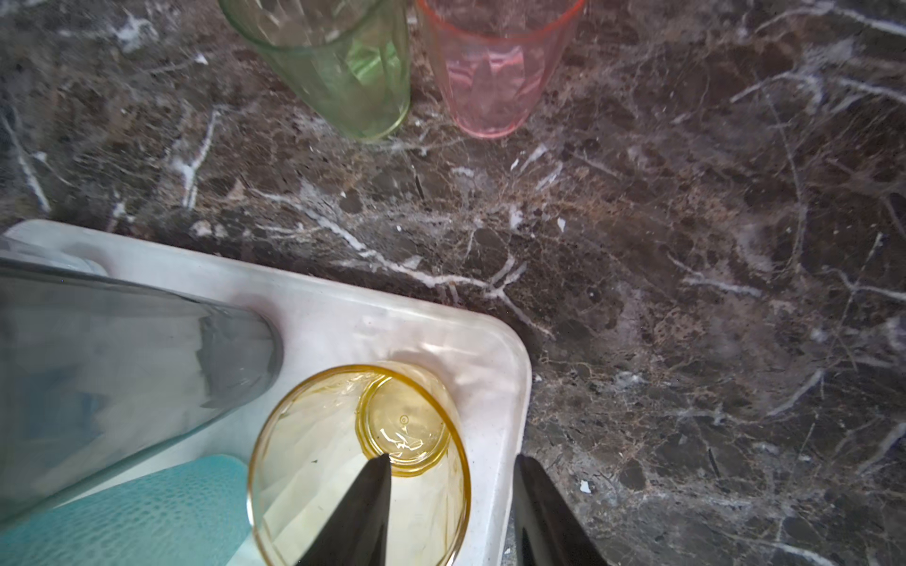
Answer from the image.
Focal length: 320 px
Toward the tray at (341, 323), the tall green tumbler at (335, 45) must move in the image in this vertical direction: down.
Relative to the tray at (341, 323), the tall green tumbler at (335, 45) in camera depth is closer.
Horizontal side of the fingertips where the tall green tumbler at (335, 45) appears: left
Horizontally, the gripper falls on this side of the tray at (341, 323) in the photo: right
